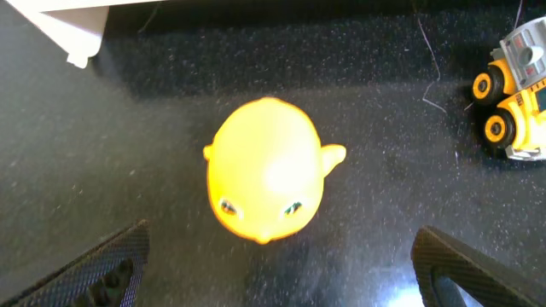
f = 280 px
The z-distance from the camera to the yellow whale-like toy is 0.12 metres.
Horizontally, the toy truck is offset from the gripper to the right.
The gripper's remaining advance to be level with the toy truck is 0.16 metres.
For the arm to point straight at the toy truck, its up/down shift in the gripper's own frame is 0.02 metres up.
